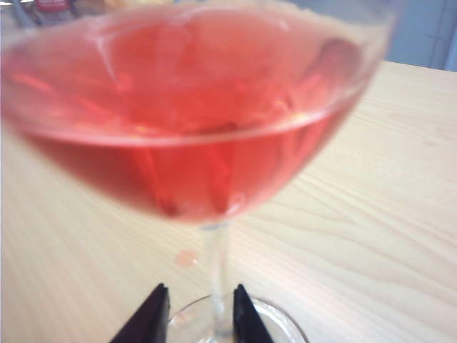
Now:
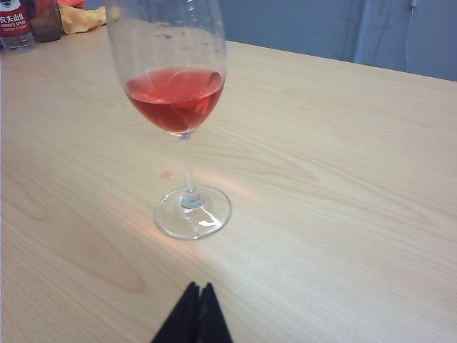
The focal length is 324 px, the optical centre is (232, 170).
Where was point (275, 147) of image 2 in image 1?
[396, 216]
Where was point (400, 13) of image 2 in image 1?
out of view
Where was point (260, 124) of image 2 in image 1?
[360, 167]
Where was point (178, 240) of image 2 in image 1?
out of view
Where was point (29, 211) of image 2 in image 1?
out of view
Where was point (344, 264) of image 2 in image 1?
out of view
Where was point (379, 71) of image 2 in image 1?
out of view
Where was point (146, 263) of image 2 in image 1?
out of view
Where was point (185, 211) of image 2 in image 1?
out of view
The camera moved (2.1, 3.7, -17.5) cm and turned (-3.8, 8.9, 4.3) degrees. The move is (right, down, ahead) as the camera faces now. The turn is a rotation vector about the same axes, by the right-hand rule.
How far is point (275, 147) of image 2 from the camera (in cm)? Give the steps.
Match in image 1: (396, 216)
Lens distortion: small
Corrected for the turn = (396, 216) rotated by (3.8, -8.9, -4.3) degrees = (338, 182)
Shift in x = 338 - 275 = 63 px
Pixels from centre = 338 - 232 = 106 px
Depth = (focal length · move right - pixels from centre · move ahead) / shift = (324 · 2.1 - 106 · (-17.5)) / 63 = (680.4 - (-1855)) / 63 = 2535.4 / 63 = 40.2 cm
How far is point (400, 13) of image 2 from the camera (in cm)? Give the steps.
Match in image 1: out of view, so can't triangulate
Depth ≈ 150.5 cm
